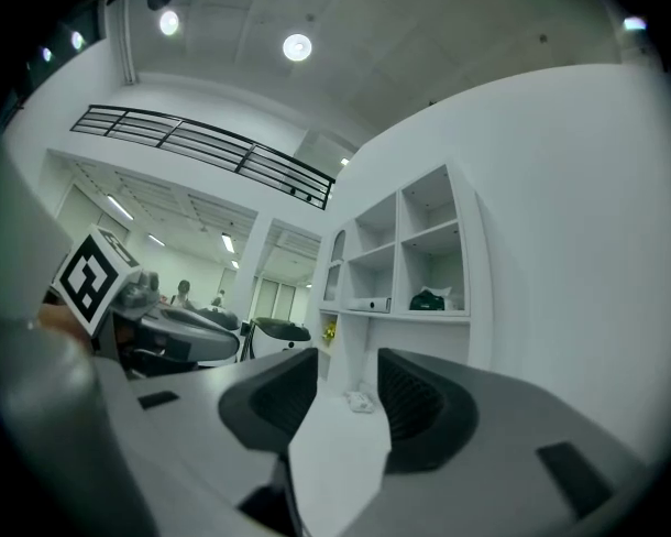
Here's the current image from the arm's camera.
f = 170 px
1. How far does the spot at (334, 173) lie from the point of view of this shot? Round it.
The spot at (334, 173) sits about 3.58 m away.
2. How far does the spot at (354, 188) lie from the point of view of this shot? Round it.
The spot at (354, 188) sits about 1.95 m away.
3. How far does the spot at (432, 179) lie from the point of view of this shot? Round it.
The spot at (432, 179) sits about 0.65 m away.
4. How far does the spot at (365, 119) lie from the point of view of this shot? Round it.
The spot at (365, 119) sits about 2.67 m away.
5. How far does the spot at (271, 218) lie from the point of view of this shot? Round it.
The spot at (271, 218) sits about 2.22 m away.
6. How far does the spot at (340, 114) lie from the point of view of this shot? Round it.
The spot at (340, 114) sits about 2.67 m away.
